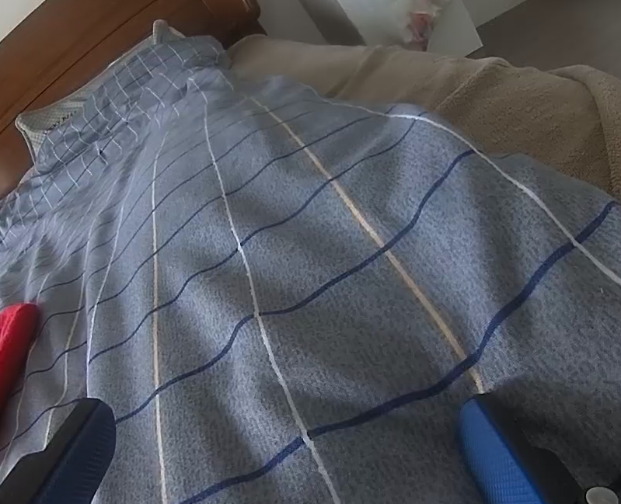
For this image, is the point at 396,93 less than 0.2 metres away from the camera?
Nope
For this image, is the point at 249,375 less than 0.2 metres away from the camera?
Yep
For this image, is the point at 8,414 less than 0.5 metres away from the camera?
Yep
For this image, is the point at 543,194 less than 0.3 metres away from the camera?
Yep
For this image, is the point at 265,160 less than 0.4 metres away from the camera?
Yep
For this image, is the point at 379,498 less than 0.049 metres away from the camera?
Nope
